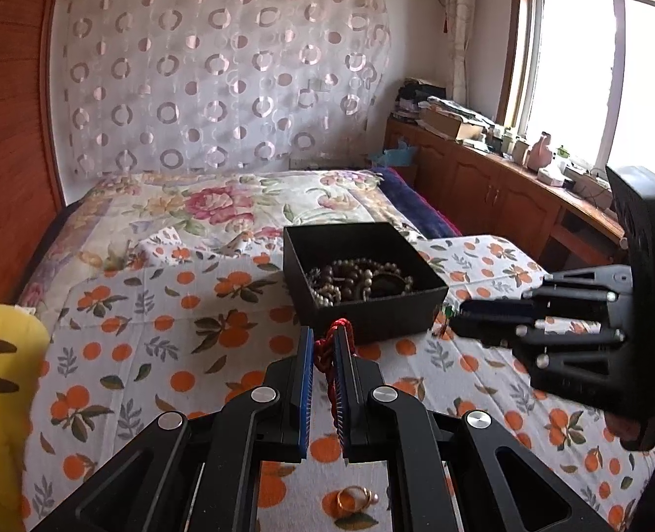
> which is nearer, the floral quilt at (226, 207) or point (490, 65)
The closer one is the floral quilt at (226, 207).
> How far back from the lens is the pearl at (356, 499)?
It's roughly 15.4 centimeters from the lens.
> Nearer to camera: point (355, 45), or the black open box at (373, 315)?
Looks like the black open box at (373, 315).
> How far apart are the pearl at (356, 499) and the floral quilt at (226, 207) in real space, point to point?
I get 104.4 centimeters.
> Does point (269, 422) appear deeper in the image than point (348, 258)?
No
